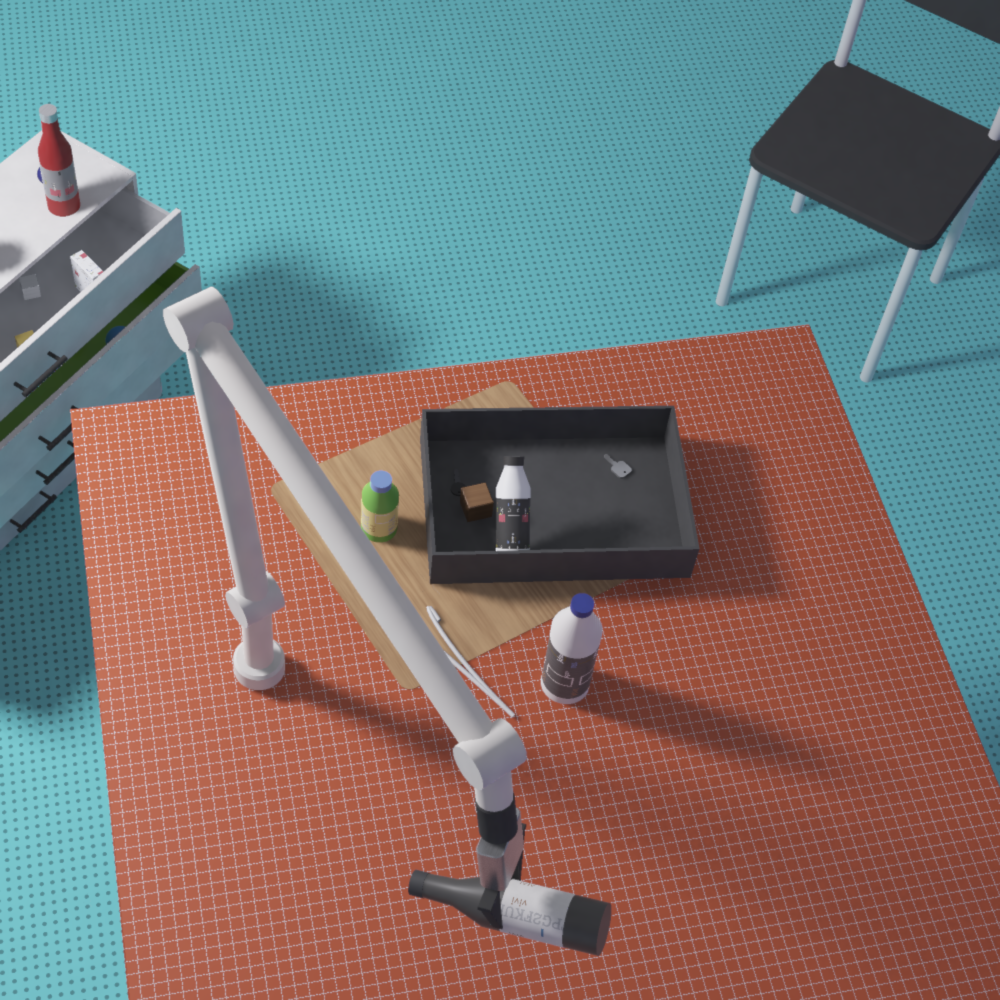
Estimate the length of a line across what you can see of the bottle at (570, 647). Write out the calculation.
Actual size ≈ 6.5 cm
Endpoints: (548, 643), (596, 653)
Size in pixels = √((596 - 548)² + (653 - 643)²) = 49 px
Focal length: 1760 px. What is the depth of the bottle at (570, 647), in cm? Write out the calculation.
Distance from the camera = focal length × actual size / size in pixels = 1760 × 6.5 / 49 = 233.5 cm
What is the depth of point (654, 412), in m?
2.652
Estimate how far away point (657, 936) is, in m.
2.240
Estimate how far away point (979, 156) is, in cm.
380.1
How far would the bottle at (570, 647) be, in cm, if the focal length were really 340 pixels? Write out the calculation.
Distance from the camera = focal length × actual size / size in pixels = 340 × 6.5 / 49 = 45.1 cm
